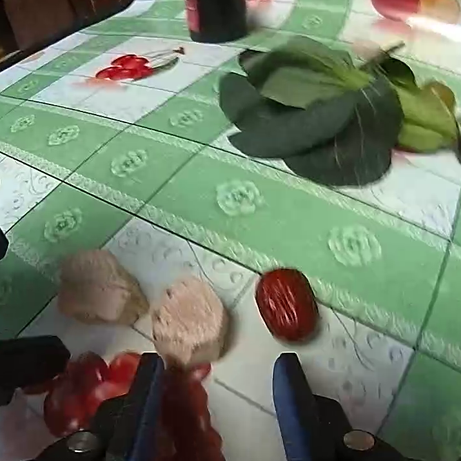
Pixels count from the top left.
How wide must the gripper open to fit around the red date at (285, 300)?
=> 1.9 centimetres.
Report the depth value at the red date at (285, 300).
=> 13.1 centimetres.
